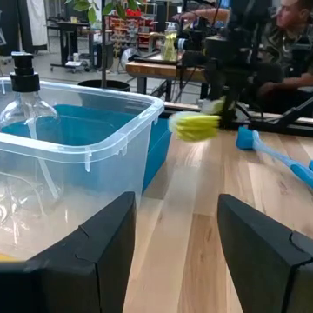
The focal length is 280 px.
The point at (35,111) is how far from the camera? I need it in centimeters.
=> 30.8 centimeters
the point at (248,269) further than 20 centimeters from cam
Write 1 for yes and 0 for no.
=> 0
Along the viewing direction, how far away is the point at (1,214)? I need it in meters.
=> 0.269 meters
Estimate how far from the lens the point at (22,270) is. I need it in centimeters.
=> 3.4 centimeters
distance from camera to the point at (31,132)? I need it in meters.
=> 0.304 meters
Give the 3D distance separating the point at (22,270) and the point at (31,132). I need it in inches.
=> 11.7 inches
